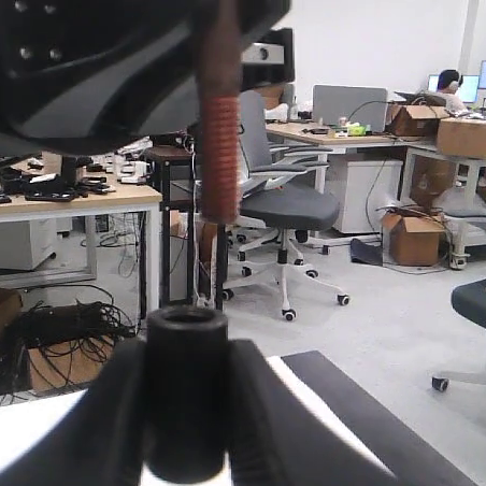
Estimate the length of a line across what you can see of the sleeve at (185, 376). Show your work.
Actual span ≈ 3.5 cm
Endpoints: (181, 484), (189, 306)
Apparent span = √((189 − 181)² + (484 − 306)²) = 178 px
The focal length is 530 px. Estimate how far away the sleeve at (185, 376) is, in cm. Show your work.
Depth = focal length × actual span / apparent span = 530 × 3.5 / 178 = 10.4 cm
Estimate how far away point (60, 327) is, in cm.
190.3
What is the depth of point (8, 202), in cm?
161.1
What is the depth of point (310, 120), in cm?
386.8
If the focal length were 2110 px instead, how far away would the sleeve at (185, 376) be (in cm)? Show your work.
Depth = focal length × actual span / apparent span = 2110 × 3.5 / 178 = 41.5 cm
